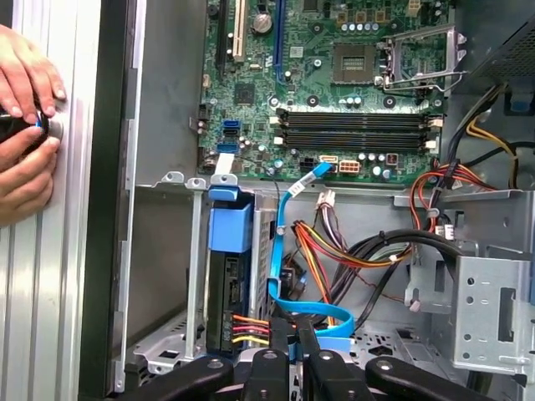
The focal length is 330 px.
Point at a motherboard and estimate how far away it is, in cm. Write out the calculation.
Position in the image: (313, 81)
Endpoints: (202, 82), (443, 94)
Size in pixels = √((443 - 202)² + (94 - 82)²) = 241 px
Physical size ≈ 24.0 cm
Distance = focal length · physical size / size in pixels = 330 · 24.0 / 241 = 32.9 cm
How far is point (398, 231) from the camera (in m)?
0.272
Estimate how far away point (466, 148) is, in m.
0.317
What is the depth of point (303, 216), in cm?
34.5
